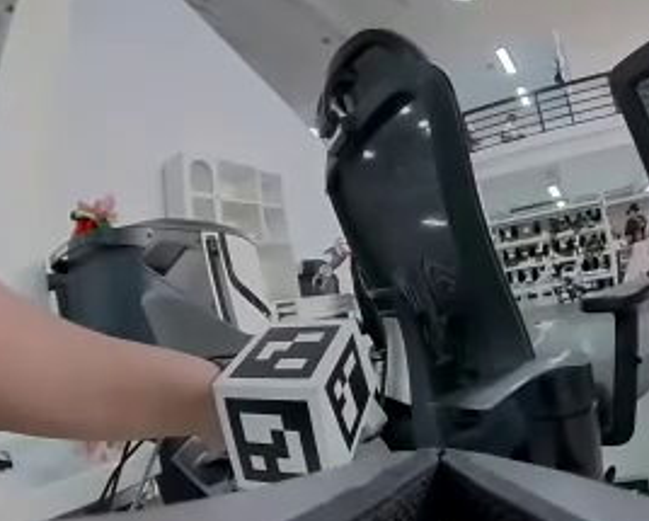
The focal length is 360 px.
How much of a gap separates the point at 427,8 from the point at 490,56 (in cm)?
128.0

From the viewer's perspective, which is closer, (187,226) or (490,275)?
(490,275)

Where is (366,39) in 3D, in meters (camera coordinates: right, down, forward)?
(0.053, -0.382, 0.587)

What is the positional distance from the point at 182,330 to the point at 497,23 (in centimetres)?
619.8

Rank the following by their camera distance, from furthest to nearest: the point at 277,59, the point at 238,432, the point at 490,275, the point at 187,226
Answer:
the point at 277,59
the point at 187,226
the point at 490,275
the point at 238,432

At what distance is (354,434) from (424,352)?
16.37 inches

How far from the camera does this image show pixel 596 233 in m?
4.240

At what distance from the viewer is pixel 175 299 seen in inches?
29.26

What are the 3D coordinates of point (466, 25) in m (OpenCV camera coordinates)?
(1.991, -3.781, 4.910)

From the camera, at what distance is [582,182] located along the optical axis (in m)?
4.671

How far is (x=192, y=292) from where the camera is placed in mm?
1232

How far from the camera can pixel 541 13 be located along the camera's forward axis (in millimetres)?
4296

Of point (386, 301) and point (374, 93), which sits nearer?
point (374, 93)

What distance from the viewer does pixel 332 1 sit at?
5.217 metres

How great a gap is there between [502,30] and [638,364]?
20.147 ft

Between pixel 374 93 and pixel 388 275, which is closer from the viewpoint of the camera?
pixel 374 93

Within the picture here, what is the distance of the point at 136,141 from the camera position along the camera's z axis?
2458 millimetres

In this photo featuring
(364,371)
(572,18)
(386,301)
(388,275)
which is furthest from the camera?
(572,18)

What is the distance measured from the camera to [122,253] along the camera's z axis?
1132 millimetres

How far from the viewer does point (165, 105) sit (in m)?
2.654

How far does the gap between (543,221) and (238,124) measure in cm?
444.6

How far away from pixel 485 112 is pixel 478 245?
5.928 m

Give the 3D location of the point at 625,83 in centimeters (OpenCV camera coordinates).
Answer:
(38.6, -25.3, 35.2)
